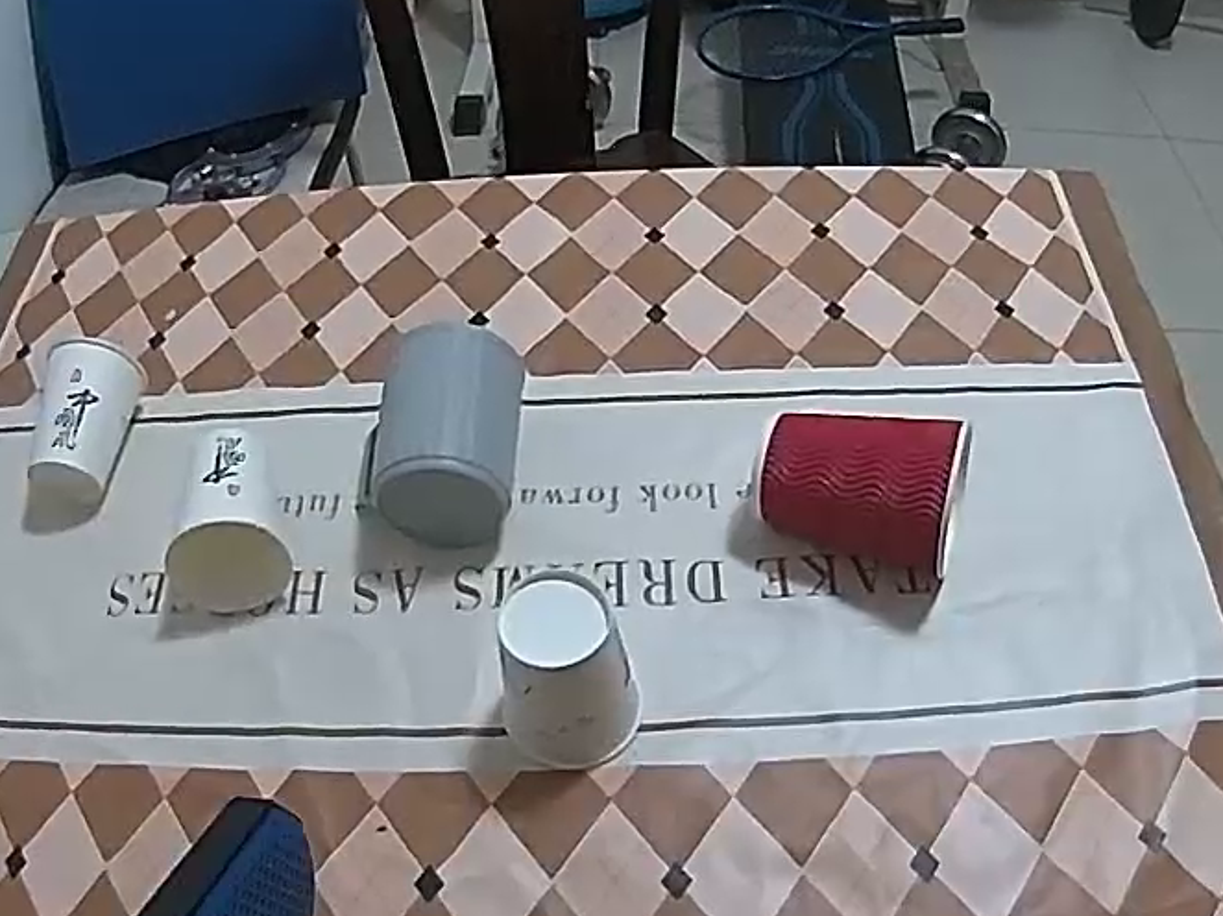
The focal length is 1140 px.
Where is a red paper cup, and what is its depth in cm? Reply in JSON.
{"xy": [858, 484], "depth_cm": 61.0}
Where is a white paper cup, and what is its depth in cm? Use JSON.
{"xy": [569, 684], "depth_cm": 51.8}
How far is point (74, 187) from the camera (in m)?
1.339
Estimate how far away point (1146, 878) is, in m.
0.544
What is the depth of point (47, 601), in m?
0.602
